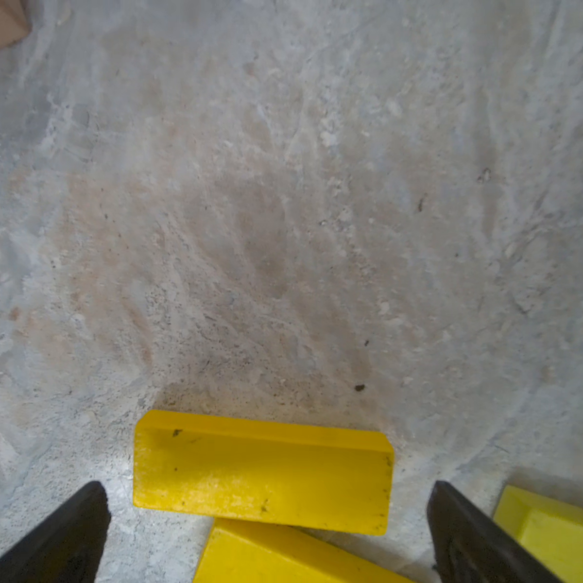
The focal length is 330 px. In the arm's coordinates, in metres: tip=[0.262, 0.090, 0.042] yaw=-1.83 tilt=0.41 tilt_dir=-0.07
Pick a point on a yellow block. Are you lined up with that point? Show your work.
Yellow block: pixel (311, 476)
Where the gripper would land: (269, 459)
Gap right in the image ≈ 0.015 m
Gap up in the image ≈ -0.005 m
Image right, in the arm's axes = (cos(yaw), sin(yaw)) = (cos(-1.83), sin(-1.83)) = (-0.256, -0.967)
Image up, in the arm's axes = (-sin(yaw), cos(yaw)) = (0.967, -0.256)
Move = gap right · image right + gap up · image up = 0.015 · (-0.256, -0.967) + (-0.005) · (0.967, -0.256) = (-0.009, -0.013) m
New position = tip + move = (0.262, 0.090) + (-0.009, -0.013) = (0.253, 0.077) m
Distance to move = √((-0.009)² + (-0.013)²) = 0.016 m
Lined up (within 0.02 m)? 0.016 < 0.02, so yes
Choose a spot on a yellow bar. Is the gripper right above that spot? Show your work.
Yellow bar: pixel (252, 551)
Where the gripper would land: (269, 459)
Gap right in the image ≈ -0.006 m
Gap up in the image ≈ -0.033 m
Image right, in the arm's axes = (cos(yaw), sin(yaw)) = (cos(-1.83), sin(-1.83)) = (-0.256, -0.967)
Image up, in the arm's axes = (-sin(yaw), cos(yaw)) = (0.967, -0.256)
Move = gap right · image right + gap up · image up = -0.006 · (-0.256, -0.967) + (-0.033) · (0.967, -0.256) = (-0.030, 0.014) m
New position = tip + move = (0.262, 0.090) + (-0.030, 0.014) = (0.232, 0.104) m
Distance to move = √((-0.030)² + 0.014²) = 0.033 m
Lined up (within 0.02 m)? 0.033 ≥ 0.02, so no
